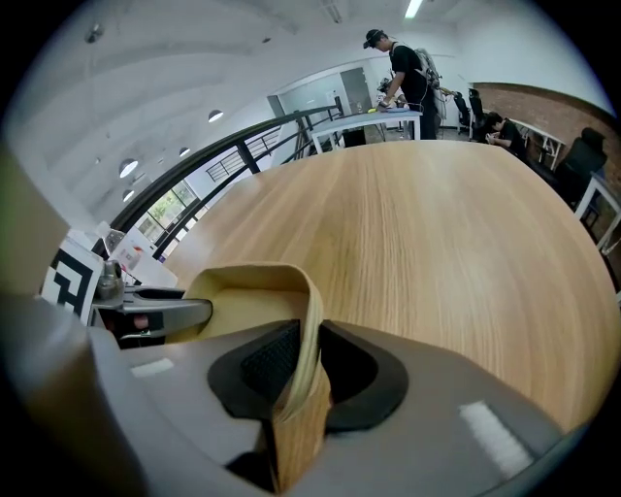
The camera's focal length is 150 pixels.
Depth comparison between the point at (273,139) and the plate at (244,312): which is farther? the point at (273,139)
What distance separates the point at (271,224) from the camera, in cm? ~28.2 centimeters
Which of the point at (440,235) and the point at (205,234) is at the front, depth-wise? the point at (440,235)
